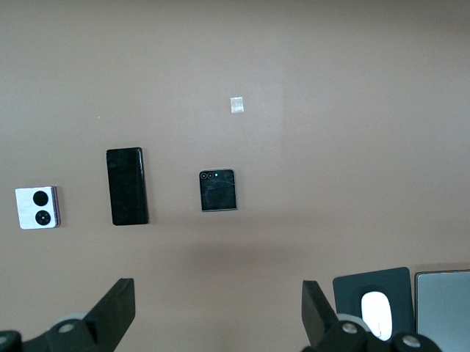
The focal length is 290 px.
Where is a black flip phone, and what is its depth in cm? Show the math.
Position in the image: (126, 179)
Endpoints: (123, 149), (131, 225)
Size in pixels = sqrt((131 - 123)**2 + (225 - 149)**2) = 76 px
Physical size ~ 15.6 cm
Distance from the camera = focal length * physical size / size in pixels = 290 * 15.6 / 76 = 59.5 cm
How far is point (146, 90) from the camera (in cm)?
56.7
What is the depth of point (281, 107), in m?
0.567
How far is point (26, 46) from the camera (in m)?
0.560
